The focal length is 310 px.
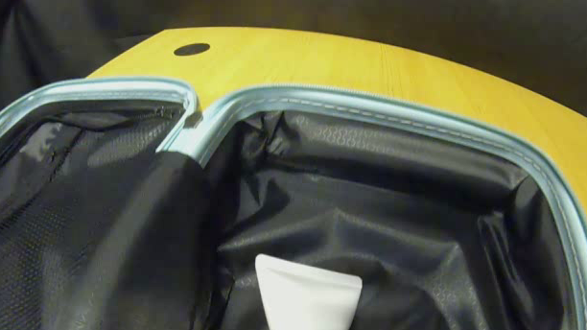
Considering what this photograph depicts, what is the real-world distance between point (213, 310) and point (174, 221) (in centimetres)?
6.1

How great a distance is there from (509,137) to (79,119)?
1.085ft

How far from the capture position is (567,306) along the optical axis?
0.10 meters

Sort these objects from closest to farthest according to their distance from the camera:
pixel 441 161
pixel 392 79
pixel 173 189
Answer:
pixel 173 189 → pixel 441 161 → pixel 392 79

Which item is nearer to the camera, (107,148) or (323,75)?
(107,148)

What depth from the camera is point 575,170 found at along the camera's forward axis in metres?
0.25

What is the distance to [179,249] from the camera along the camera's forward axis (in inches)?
4.99

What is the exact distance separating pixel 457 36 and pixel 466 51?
0.04 metres

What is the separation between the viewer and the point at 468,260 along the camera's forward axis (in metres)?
0.16

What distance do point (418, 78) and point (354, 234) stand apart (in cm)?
29.7

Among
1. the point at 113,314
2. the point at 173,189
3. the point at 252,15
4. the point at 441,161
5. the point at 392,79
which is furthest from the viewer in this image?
the point at 252,15

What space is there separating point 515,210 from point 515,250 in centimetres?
3.1

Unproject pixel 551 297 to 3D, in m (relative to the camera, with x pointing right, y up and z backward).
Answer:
(0.148, -0.077, -0.113)

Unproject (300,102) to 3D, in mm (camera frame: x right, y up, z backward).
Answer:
(4, 45, -189)

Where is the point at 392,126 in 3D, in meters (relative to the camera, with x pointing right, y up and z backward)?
(0.061, 0.029, -0.184)

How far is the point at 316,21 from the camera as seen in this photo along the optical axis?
0.51 meters

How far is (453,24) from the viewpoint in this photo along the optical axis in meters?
0.44

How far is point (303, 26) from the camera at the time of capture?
0.52 metres

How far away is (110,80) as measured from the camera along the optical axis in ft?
0.72

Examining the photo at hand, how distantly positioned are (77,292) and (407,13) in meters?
0.58

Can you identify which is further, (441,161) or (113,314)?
(441,161)

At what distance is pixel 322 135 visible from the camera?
18.9 cm
